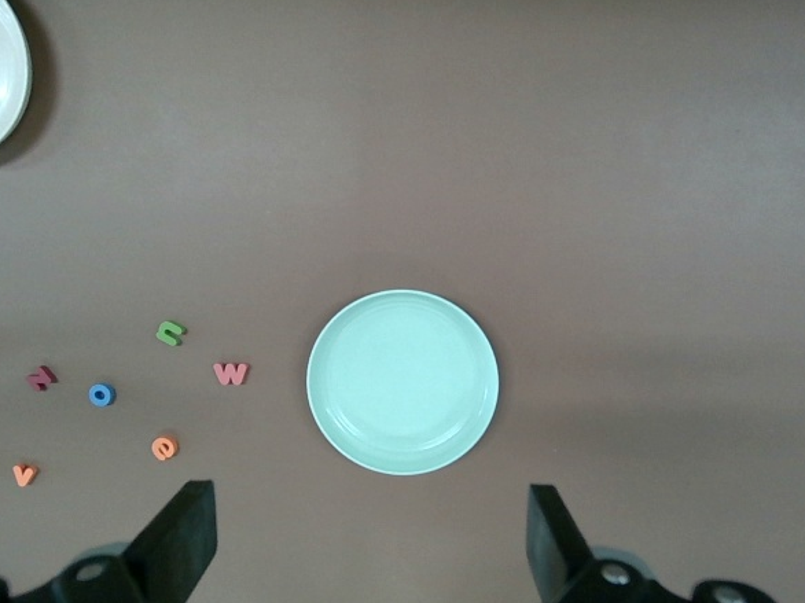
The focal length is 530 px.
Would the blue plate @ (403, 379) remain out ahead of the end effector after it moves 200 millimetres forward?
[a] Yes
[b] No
[a]

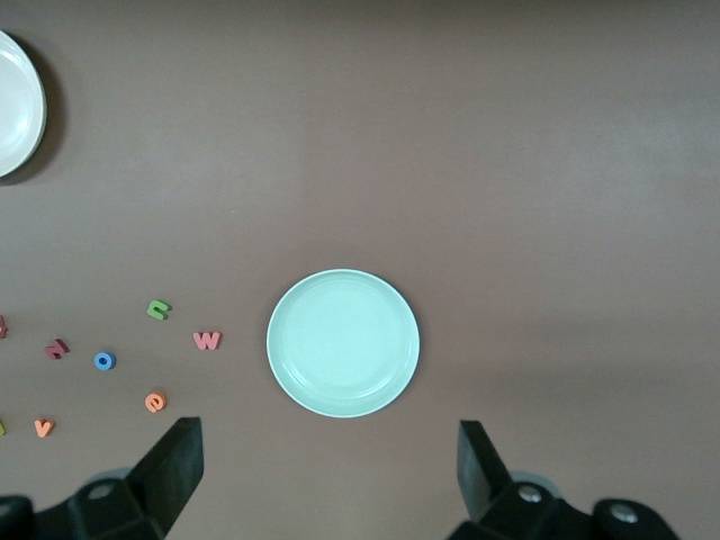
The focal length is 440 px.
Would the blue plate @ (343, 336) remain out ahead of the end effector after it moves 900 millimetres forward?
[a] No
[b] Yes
[a]

